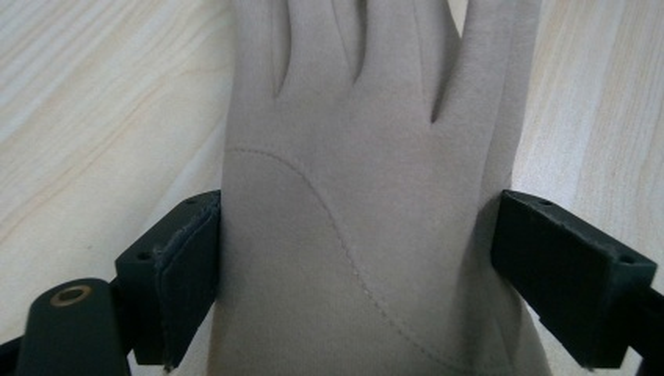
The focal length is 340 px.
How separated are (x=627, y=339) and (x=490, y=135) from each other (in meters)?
0.058

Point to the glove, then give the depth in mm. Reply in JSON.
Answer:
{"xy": [360, 180], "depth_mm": 94}

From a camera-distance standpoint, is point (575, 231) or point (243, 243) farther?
point (243, 243)

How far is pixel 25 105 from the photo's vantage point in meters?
0.123

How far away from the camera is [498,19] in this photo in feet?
0.345

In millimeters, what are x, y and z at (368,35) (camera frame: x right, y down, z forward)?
(12, -51, 113)

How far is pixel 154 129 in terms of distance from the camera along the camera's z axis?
12.2 centimetres

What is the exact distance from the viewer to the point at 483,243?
9.3 cm

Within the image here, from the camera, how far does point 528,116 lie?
12.8 centimetres

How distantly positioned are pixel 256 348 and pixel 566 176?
118mm

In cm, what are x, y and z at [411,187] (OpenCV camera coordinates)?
(2.2, 0.0, 9.4)

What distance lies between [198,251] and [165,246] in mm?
13

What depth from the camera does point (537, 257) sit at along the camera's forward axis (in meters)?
0.077

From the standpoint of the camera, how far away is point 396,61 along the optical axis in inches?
4.23

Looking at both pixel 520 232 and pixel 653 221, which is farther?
pixel 653 221

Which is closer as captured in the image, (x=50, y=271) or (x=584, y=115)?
(x=50, y=271)

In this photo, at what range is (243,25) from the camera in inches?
4.66

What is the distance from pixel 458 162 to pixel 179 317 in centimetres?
8.0
